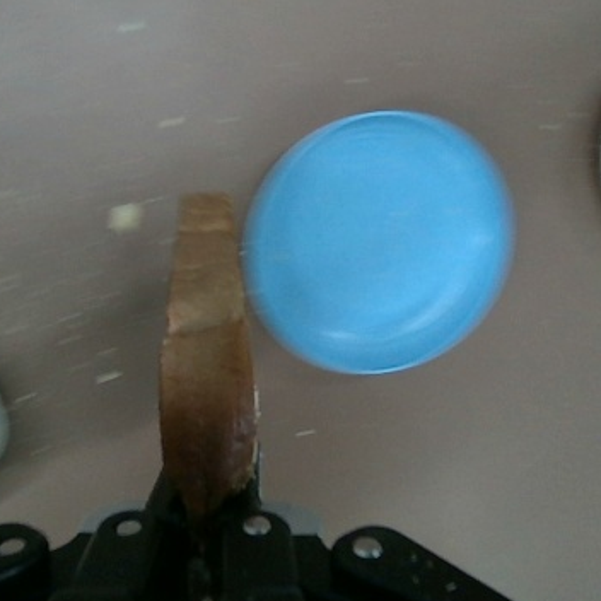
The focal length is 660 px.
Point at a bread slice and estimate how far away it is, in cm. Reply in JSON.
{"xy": [207, 379], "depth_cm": 13.1}
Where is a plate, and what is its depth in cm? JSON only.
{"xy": [378, 229], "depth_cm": 50.7}
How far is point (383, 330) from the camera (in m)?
0.523
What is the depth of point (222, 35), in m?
0.464
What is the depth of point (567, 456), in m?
0.583
